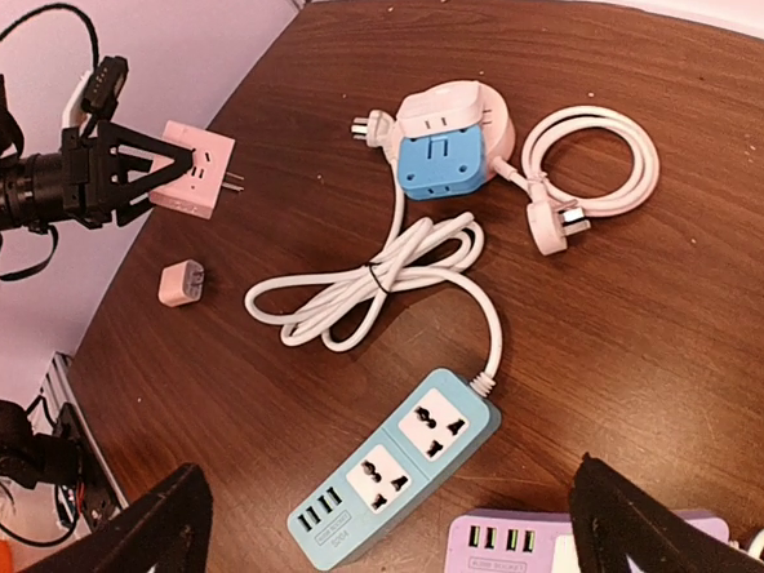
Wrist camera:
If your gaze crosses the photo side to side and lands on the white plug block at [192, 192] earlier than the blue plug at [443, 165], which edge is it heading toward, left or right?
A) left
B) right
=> B) right
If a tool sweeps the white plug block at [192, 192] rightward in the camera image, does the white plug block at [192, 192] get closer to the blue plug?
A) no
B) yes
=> B) yes
